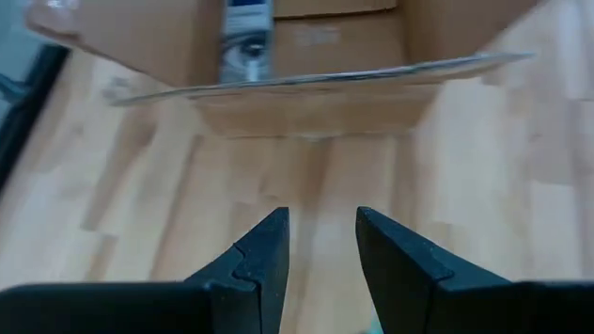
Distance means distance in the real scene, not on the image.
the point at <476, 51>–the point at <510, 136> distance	15.6cm.
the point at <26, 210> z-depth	32.3cm.
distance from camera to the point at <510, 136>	32.5cm.
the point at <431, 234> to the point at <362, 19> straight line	26.4cm.
